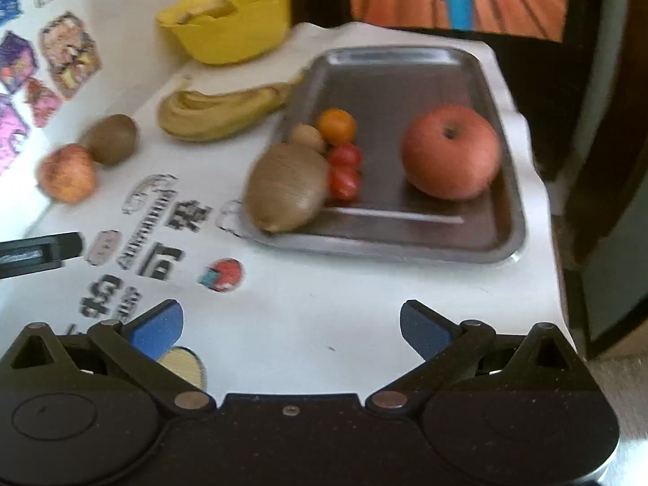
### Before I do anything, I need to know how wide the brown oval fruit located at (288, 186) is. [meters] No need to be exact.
To fit around the brown oval fruit located at (288, 186), the fingers should spread 0.05 meters.

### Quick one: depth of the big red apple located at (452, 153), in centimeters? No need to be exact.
Looking through the camera, the big red apple located at (452, 153) is about 20 centimeters away.

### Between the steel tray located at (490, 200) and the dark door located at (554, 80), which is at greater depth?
For the steel tray located at (490, 200) versus the dark door located at (554, 80), the deeper object is the dark door.

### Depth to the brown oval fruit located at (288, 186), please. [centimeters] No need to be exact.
The z-distance from the camera to the brown oval fruit located at (288, 186) is 22 centimeters.

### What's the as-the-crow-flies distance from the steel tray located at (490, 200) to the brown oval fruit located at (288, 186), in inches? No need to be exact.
The distance separating the steel tray located at (490, 200) and the brown oval fruit located at (288, 186) is roughly 6 inches.

